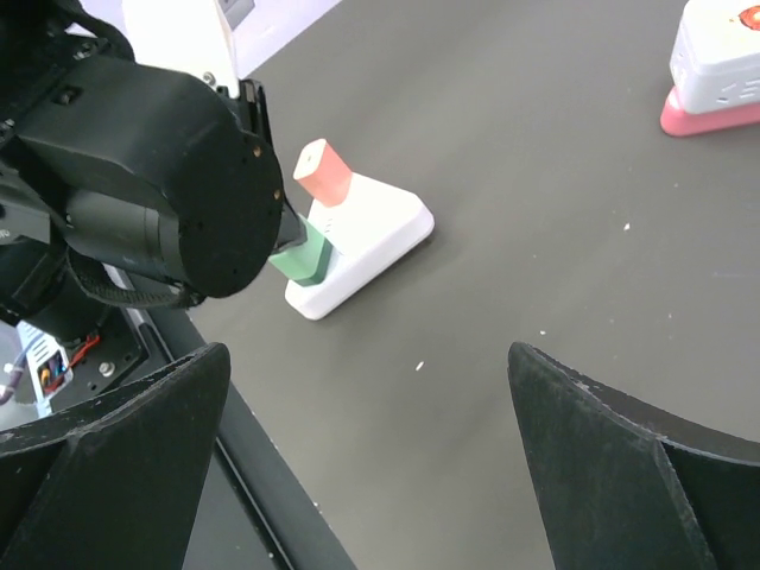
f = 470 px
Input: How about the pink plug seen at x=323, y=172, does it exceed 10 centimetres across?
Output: no
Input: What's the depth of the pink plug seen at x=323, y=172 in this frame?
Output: 39 centimetres
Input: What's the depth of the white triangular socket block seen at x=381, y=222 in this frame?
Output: 37 centimetres
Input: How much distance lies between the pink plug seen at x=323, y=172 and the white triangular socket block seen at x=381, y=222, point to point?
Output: 7 centimetres
